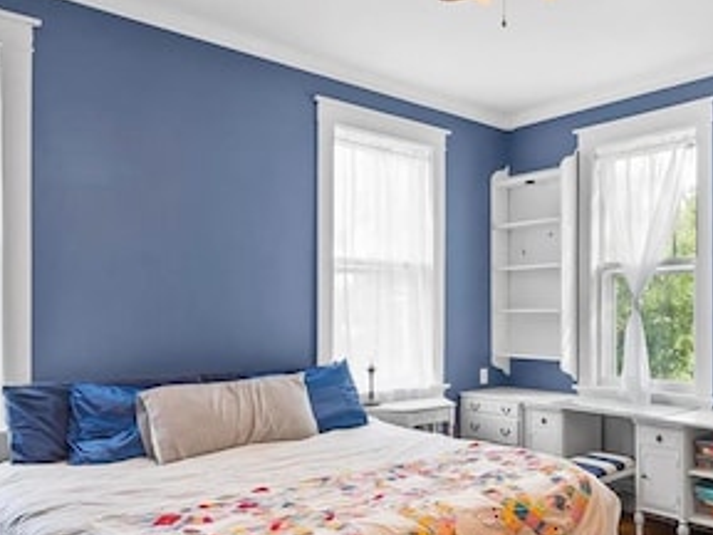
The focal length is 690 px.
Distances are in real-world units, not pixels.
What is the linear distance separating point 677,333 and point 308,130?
261 cm

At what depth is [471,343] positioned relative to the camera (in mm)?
5100

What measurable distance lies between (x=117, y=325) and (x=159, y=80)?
1.27 m

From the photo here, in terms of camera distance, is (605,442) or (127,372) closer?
(127,372)

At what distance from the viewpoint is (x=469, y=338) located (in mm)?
5084

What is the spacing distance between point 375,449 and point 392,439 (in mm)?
222

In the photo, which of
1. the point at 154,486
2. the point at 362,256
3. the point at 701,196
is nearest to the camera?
the point at 154,486

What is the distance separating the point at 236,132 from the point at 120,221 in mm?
822

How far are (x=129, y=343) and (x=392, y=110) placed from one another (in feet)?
7.34

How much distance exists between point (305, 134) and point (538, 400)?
225 centimetres

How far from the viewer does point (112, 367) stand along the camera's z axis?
145 inches

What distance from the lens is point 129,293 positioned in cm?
376

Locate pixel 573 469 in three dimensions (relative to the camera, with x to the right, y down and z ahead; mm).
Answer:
(875, 815, 2610)

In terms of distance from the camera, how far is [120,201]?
376 cm

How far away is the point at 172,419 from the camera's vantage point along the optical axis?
3253 mm

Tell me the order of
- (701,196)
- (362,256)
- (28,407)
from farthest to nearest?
(362,256), (701,196), (28,407)

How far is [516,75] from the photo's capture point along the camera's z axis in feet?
14.5

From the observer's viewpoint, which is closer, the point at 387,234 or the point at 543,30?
the point at 543,30

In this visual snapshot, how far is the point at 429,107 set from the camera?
4.96m

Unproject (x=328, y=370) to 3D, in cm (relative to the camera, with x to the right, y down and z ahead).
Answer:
(-13, 59, 395)

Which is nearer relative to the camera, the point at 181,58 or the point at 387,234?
the point at 181,58

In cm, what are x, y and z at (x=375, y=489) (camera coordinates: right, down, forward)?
(8, 82, 251)

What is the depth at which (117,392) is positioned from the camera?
338cm
